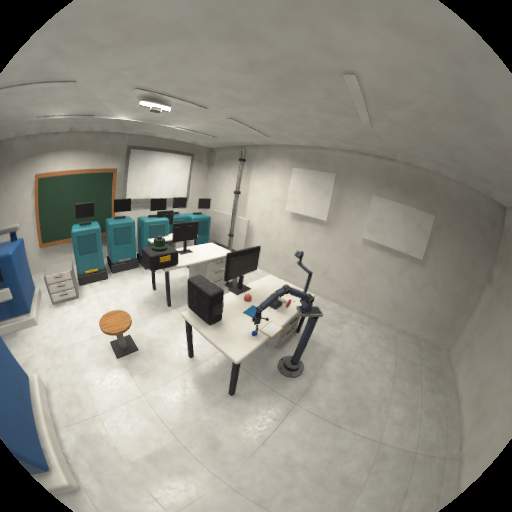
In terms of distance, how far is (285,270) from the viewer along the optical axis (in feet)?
15.248

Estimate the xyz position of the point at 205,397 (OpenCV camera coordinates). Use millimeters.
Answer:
(-547, 1531, 1601)

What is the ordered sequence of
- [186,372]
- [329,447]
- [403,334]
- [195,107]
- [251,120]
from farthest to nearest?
[403,334] > [251,120] > [195,107] > [186,372] > [329,447]

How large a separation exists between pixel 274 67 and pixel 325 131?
1.773 m

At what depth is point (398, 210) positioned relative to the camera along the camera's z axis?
268.7cm

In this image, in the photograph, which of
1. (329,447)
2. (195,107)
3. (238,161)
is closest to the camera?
(329,447)

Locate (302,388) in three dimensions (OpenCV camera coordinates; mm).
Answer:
(569, 1620, 1875)

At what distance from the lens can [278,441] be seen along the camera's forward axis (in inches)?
47.36

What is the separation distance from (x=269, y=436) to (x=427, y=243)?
3.754 metres

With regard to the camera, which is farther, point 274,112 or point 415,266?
point 415,266

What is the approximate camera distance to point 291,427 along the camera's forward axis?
1.365 meters

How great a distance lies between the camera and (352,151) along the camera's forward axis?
3.095 m

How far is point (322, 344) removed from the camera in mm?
2672

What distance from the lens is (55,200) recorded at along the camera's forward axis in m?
2.368

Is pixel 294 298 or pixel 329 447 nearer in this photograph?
pixel 329 447

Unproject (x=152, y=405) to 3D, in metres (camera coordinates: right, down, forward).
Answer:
(-1.071, 1.546, 1.316)

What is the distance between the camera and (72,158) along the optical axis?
243.6 centimetres

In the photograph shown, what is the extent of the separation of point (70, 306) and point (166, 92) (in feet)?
12.177

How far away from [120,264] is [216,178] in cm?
382.2

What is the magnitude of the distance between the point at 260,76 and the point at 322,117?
1.154m

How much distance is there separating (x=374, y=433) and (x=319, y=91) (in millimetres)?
3824

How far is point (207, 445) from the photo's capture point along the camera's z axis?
107.2cm

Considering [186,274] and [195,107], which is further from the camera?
[186,274]
